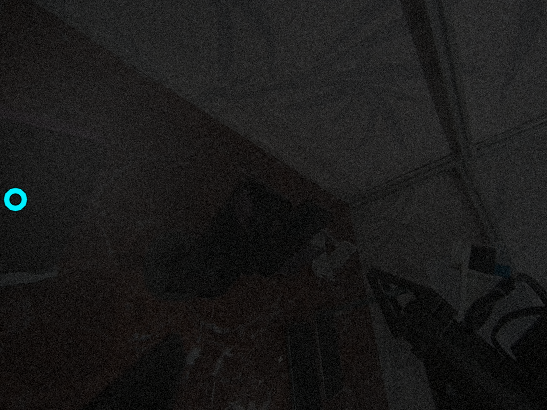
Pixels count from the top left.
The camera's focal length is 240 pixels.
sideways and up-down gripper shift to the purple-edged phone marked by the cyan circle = left 17.8cm, up 2.5cm
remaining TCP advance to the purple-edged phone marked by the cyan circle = 7.8cm
